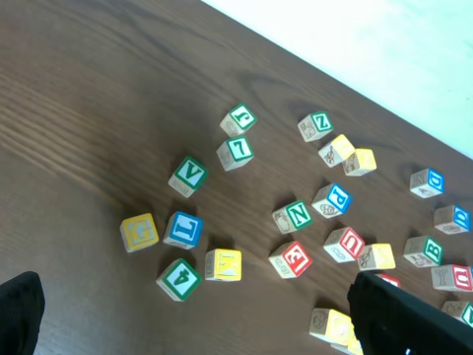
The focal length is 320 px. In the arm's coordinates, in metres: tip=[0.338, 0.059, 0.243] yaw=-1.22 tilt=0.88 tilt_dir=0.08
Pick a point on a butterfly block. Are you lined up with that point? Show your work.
Butterfly block: pixel (139, 235)
Going straight down, the gripper lands at: (113, 301)
Offset right in the picture ≈ 0.017 m
Offset up in the picture ≈ 0.062 m
Picture right, in the arm's axes = (cos(yaw), sin(yaw)) = (cos(-1.22), sin(-1.22)) = (0.344, -0.939)
Picture up, in the arm's axes = (-sin(yaw), cos(yaw)) = (0.939, 0.344)
Move = offset right * picture right + offset up * picture up = 0.017 * (0.344, -0.939) + 0.062 * (0.939, 0.344) = (0.064, 0.005) m
New position = tip + move = (0.338, 0.059) + (0.064, 0.005) = (0.402, 0.064) m
Length of the move = sqrt(0.064^2 + 0.005^2) = 0.064 m
Lined up (within 0.02 m)? 0.064 >= 0.02, so no
